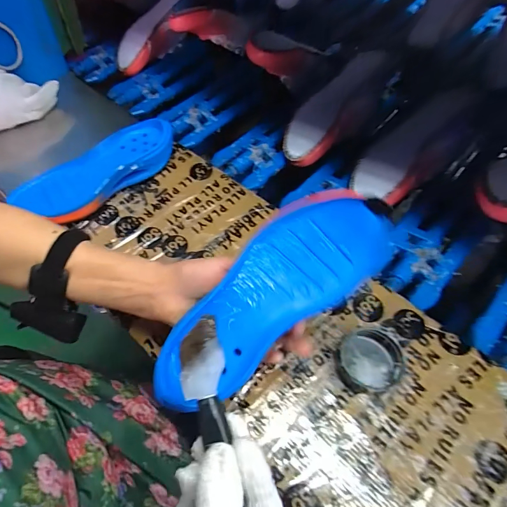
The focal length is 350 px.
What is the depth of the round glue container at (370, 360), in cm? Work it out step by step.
Edge pixels: (335, 361), (404, 361)
Physical span ≈ 7.0 cm
Apparent span = 404 - 335 = 69 px
Depth = focal length × physical span / apparent span = 350 × 7.0 / 69 = 35.5 cm
